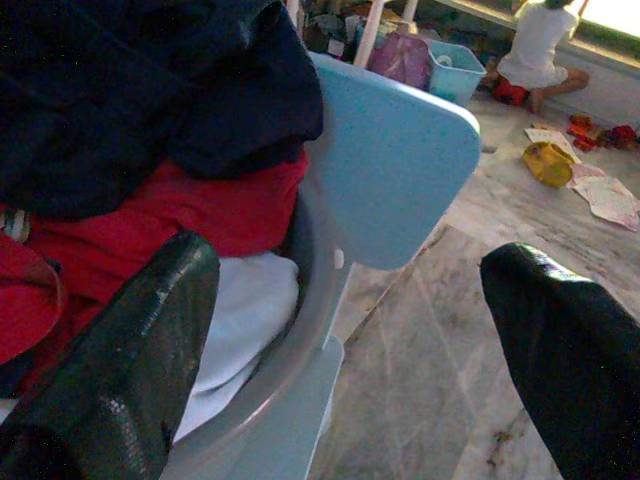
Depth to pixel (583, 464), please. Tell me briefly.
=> Looks like 6.8 cm.
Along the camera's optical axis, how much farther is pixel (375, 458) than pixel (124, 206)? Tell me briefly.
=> Roughly 52.0 cm.
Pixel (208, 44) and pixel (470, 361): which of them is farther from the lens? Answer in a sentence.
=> Pixel (470, 361) sits farther back.
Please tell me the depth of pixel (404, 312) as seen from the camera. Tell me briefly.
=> Roughly 99.0 cm from the viewpoint.
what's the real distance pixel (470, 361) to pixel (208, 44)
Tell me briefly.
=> About 89.2 cm, straight-line.
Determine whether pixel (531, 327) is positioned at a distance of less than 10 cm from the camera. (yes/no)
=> yes
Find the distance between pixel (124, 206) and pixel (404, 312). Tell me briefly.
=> About 83.1 cm, straight-line.
